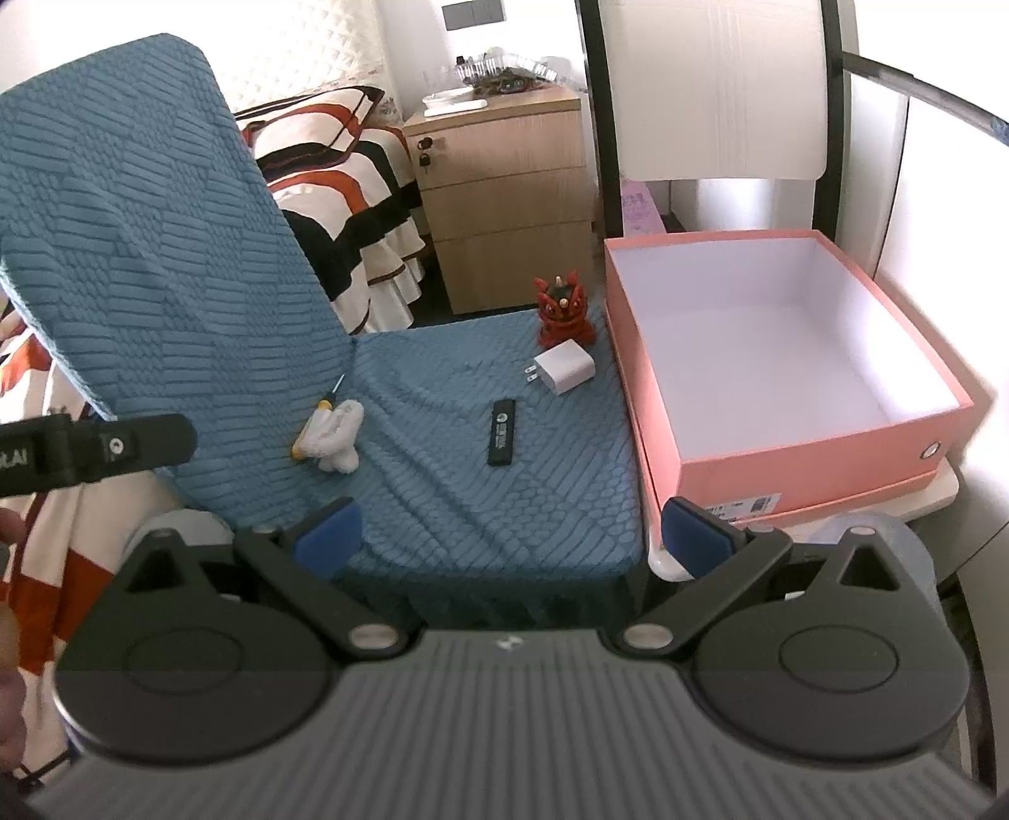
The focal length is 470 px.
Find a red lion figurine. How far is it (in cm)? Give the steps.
Location: (562, 303)
Opposite edges: (562, 280), (567, 339)
Size in the image = √((567 - 562)² + (339 - 280)²) = 59 px
Actual size ≈ 7.1 cm
Distance = focal length · actual size / size in the image = 470 · 7.1 / 59 = 56.6 cm
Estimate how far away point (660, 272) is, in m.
0.561
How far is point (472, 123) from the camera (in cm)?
93.1
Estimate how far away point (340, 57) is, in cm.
101.3
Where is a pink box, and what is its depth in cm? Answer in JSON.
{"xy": [786, 397], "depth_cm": 46.3}
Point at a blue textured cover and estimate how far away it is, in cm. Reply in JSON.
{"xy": [152, 260], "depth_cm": 32.6}
